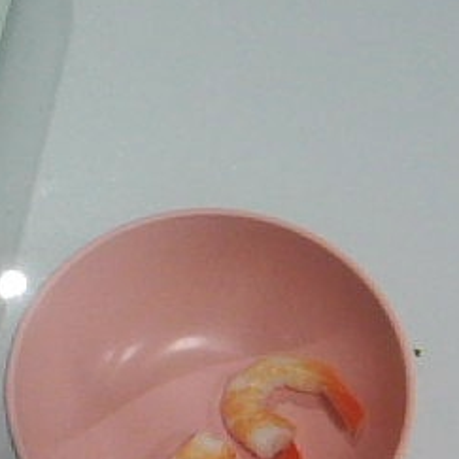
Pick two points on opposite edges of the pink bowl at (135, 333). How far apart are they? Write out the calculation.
Physical size ≈ 13.2 cm
Edges: (6, 393), (412, 393)
Apparent size = 412 - 6 = 406 px
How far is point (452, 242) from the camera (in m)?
0.399
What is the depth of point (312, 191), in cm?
41.5
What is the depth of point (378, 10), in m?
0.468
